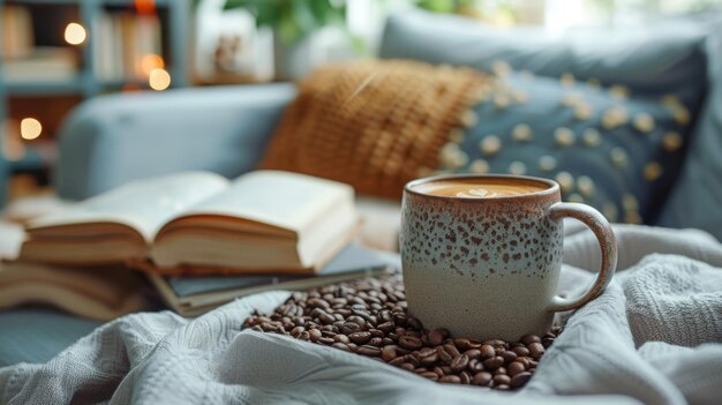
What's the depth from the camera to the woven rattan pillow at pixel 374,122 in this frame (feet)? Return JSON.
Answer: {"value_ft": 6.4}
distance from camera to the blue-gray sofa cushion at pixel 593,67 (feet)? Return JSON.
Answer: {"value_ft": 6.4}
